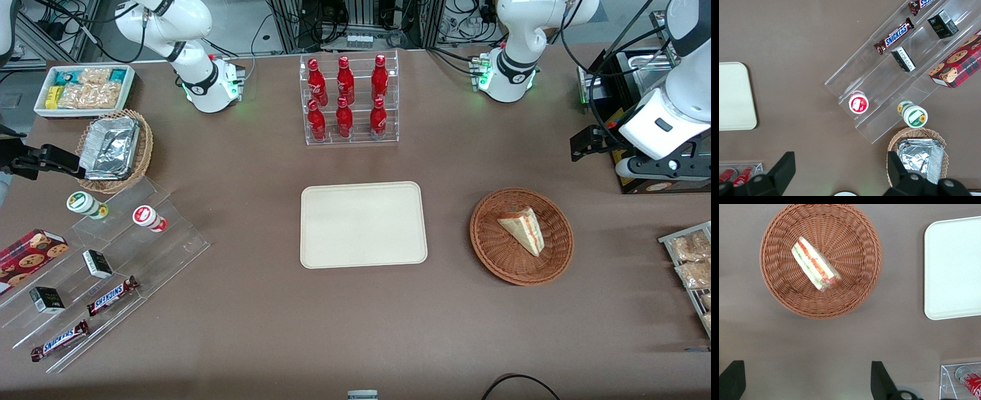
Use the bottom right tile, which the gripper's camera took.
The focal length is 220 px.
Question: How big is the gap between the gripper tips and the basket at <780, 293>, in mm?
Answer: That's about 399 mm.

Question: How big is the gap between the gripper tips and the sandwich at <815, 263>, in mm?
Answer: That's about 334 mm.

